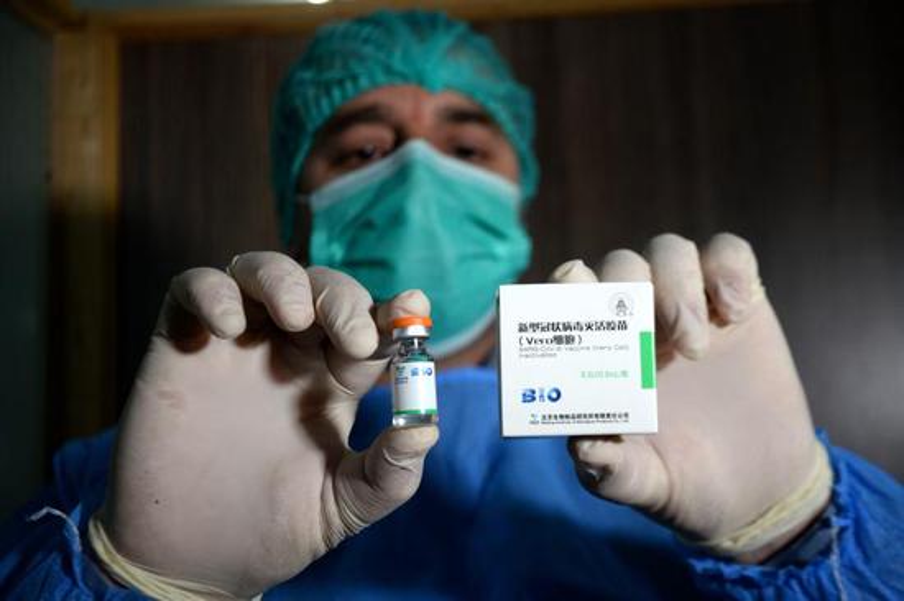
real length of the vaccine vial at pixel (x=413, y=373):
42 mm.
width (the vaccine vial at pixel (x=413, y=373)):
18 mm.
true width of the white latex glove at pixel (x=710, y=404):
106 mm.
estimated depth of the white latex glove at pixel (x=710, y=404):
478 mm.
